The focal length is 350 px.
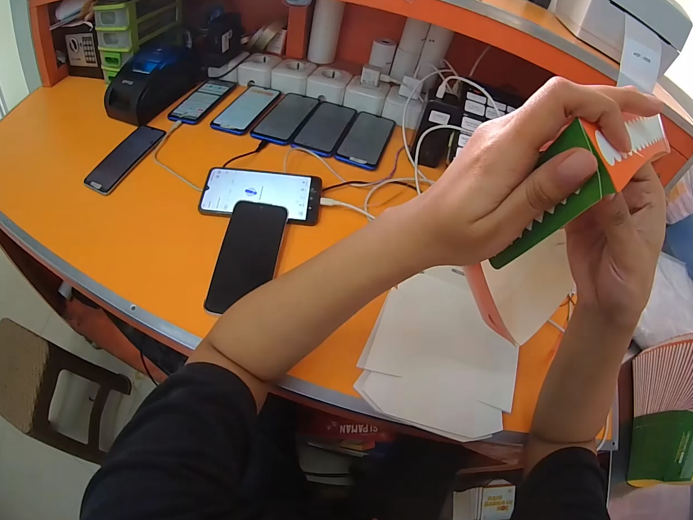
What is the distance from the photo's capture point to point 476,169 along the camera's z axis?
13.8 cm

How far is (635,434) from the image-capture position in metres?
0.328

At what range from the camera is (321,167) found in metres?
0.529

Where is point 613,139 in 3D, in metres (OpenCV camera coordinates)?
(0.105, -0.047, 0.100)

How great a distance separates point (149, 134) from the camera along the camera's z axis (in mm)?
521

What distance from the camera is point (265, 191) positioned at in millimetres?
470

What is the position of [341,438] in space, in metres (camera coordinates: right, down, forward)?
(-0.022, 0.433, 0.758)

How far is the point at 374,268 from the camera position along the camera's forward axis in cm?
20.5

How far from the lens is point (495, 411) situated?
0.336m

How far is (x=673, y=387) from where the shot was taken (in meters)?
0.298

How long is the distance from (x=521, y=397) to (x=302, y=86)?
65.8cm

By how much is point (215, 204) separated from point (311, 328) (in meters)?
0.288

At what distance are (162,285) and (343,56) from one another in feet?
1.999

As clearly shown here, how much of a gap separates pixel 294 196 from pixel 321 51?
1.405 feet

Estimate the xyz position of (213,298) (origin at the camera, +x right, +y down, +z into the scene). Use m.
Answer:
(-0.154, 0.045, 0.379)

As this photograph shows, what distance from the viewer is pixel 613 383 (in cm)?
21.8
